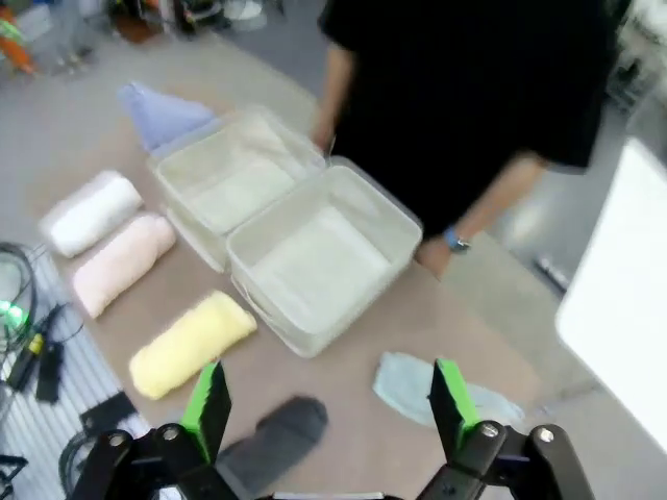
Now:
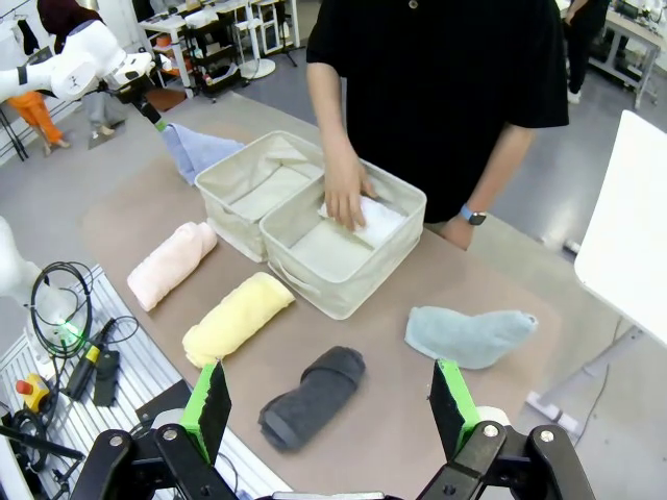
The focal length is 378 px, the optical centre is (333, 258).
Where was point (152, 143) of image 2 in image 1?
[122, 81]
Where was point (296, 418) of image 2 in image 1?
[250, 475]
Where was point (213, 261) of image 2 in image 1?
[169, 263]
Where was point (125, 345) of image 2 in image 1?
[70, 341]
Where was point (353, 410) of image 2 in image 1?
[311, 458]
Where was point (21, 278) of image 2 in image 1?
out of view
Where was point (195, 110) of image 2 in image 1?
[169, 49]
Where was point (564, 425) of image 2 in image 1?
hidden
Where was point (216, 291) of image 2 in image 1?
[169, 302]
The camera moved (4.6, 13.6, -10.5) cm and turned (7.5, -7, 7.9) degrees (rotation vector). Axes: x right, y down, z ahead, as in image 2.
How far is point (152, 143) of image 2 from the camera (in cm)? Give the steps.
Match in image 1: (122, 81)
Lens distortion: too large to triangulate
Estimated depth ~ 264.3 cm
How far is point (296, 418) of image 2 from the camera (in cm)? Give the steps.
Match in image 1: (250, 475)
Lens distortion: too large to triangulate
Estimated depth ~ 54.7 cm
